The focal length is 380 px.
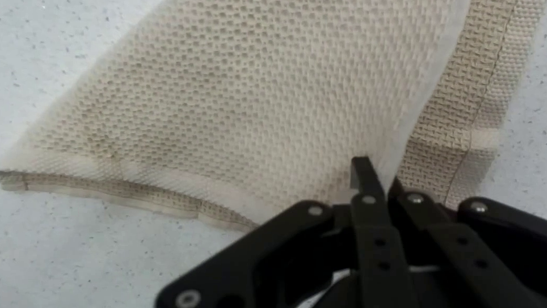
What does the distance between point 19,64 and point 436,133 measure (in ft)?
0.934

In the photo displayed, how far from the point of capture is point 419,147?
9.82 inches

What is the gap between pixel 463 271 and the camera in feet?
0.273

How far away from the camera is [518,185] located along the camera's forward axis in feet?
0.851

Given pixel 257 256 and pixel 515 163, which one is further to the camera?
pixel 515 163

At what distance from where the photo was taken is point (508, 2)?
214mm

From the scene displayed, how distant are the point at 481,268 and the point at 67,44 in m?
0.274

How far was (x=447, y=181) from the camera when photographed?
254 mm

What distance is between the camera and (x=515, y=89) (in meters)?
0.234

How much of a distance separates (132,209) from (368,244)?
0.250m

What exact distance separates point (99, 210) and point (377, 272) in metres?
0.276

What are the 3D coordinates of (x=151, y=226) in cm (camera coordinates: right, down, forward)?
(-9.5, 5.7, 31.0)

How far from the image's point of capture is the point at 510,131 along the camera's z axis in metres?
0.246

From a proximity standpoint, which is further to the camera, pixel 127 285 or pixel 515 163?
pixel 127 285

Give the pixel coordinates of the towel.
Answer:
[276, 72]

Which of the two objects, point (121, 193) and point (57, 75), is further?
point (121, 193)

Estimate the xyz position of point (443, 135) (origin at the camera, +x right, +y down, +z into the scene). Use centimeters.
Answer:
(11.1, -1.2, 24.3)

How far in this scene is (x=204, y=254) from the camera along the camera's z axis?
0.314m
